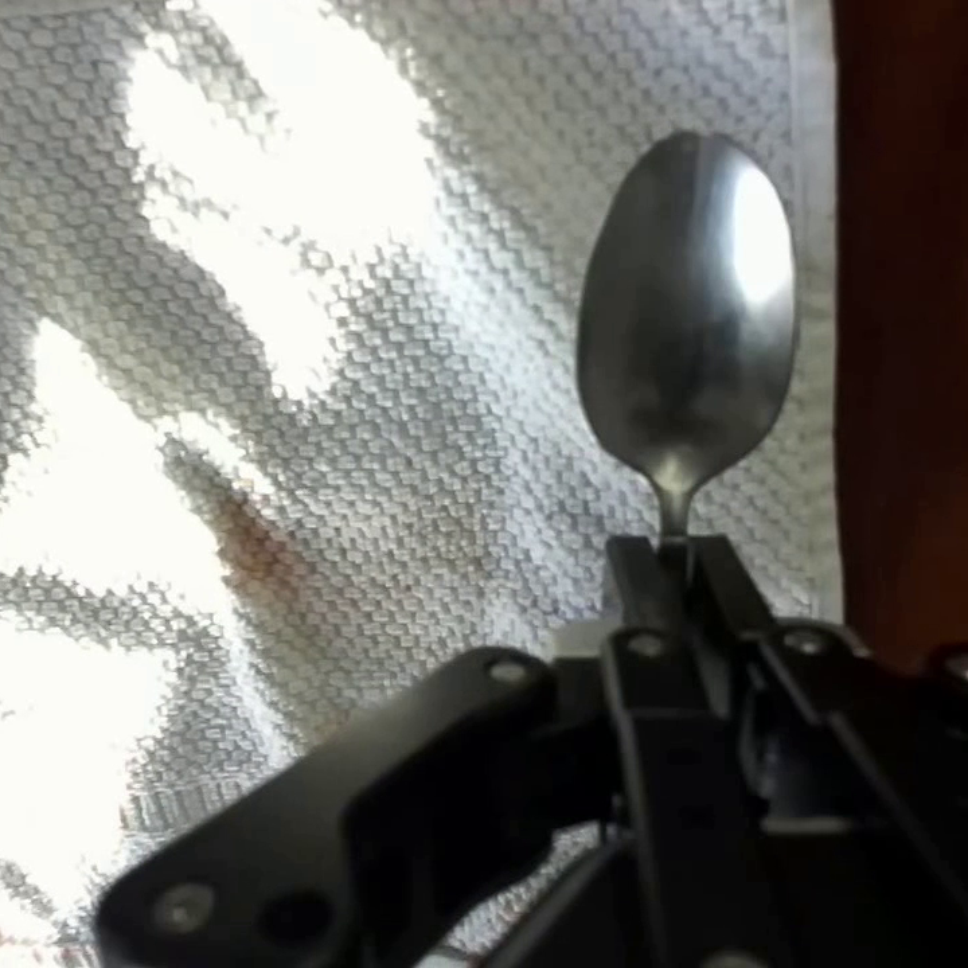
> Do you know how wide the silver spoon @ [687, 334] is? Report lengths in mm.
34 mm.
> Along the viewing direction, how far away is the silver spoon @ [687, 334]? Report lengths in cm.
15.3 cm.
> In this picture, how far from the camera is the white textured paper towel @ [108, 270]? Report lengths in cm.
22.2 cm.
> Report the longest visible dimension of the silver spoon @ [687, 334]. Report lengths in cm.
6.4 cm.
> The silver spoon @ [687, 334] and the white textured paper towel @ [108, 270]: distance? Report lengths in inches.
5.4 in.
